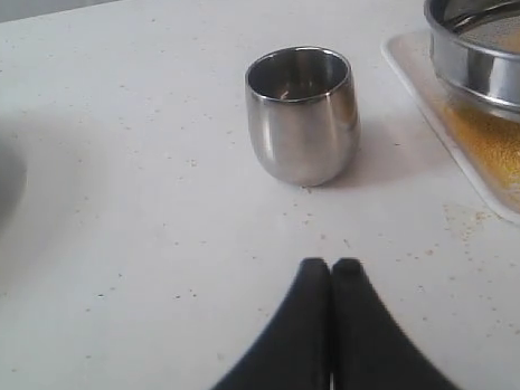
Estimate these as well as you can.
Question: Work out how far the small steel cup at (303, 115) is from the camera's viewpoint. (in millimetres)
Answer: ~322 mm

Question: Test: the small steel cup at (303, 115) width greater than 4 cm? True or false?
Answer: true

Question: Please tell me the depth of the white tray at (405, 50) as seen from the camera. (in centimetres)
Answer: ~51.0 cm

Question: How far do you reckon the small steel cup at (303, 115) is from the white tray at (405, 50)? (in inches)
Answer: ~8.7 in

